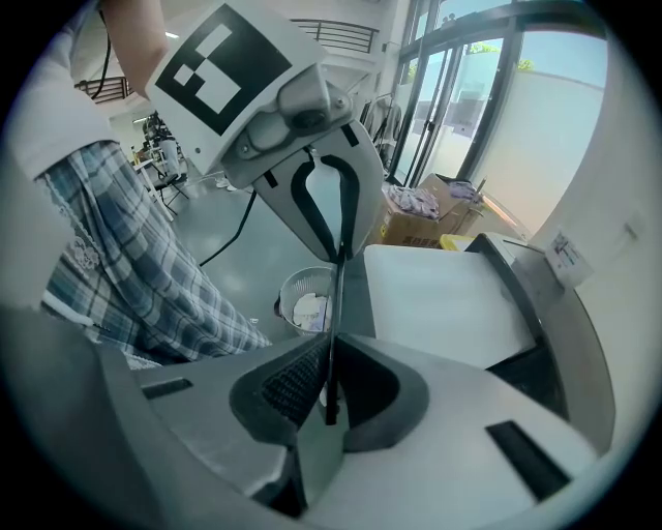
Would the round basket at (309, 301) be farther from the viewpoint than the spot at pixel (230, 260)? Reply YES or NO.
NO
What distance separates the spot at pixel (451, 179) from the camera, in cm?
102.4 cm
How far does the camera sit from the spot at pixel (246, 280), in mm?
1040 mm
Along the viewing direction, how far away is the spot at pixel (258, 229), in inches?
52.9 in
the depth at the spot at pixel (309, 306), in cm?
91.2 cm
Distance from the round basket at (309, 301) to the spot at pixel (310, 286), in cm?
9.9 cm
